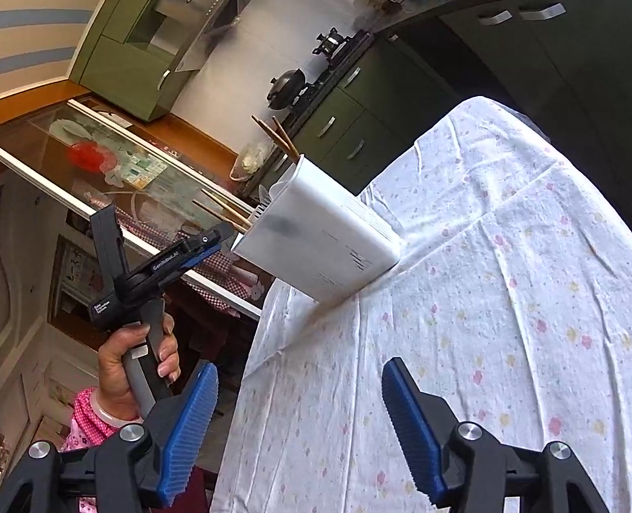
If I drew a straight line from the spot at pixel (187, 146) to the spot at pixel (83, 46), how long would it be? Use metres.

Somewhere around 1.136 m.

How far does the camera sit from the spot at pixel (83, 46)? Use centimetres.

Its depth is about 151.3 cm.

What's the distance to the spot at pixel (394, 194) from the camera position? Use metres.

That's 0.489 m.

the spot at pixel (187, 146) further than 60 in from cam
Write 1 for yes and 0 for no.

1

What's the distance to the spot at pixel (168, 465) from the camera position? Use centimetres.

6.5 cm or so.

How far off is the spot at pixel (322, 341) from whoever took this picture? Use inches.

16.8 in or so.

